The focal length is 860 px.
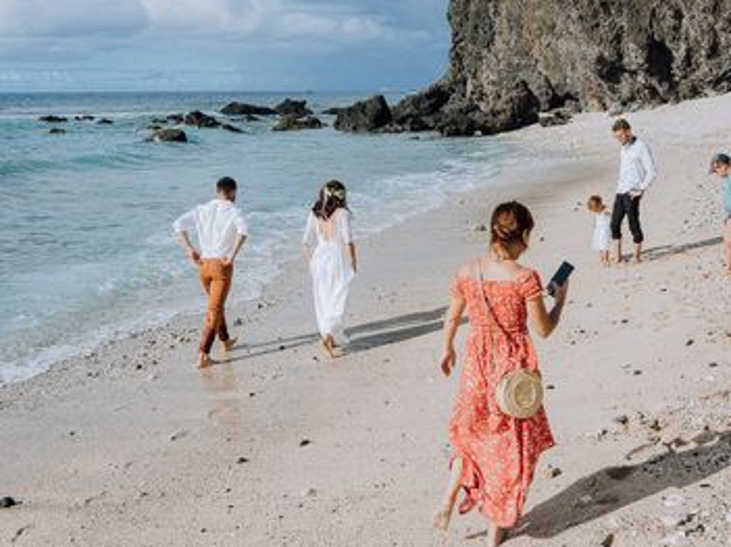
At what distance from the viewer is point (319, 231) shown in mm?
9292

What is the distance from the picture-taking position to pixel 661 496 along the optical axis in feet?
16.5

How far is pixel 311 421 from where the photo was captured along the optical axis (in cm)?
738

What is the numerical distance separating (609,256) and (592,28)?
105 feet

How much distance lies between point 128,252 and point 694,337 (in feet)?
35.5

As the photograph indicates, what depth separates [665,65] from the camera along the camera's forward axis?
39289 millimetres

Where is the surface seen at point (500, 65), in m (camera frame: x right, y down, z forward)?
(7.82, -12.02, 48.45)

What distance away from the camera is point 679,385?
672cm

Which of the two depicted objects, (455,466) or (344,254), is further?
(344,254)

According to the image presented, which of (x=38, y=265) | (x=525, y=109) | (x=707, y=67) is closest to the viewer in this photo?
(x=38, y=265)

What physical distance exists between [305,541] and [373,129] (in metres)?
48.7

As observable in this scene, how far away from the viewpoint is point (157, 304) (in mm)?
12071

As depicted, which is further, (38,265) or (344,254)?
(38,265)

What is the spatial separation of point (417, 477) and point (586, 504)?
1.23m

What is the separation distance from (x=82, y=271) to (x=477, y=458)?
10843 millimetres

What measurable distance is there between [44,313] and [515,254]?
8898mm

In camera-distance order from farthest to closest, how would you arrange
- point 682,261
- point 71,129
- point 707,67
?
1. point 71,129
2. point 707,67
3. point 682,261

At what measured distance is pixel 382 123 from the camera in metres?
53.3

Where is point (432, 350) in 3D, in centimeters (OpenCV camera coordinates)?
(70, 80, 901)

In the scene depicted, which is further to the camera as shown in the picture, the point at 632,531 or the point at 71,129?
the point at 71,129

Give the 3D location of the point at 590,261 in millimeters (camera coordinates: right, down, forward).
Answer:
(3251, -187, 12272)

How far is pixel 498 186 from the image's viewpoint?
2337 cm

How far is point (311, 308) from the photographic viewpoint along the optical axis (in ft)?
37.3
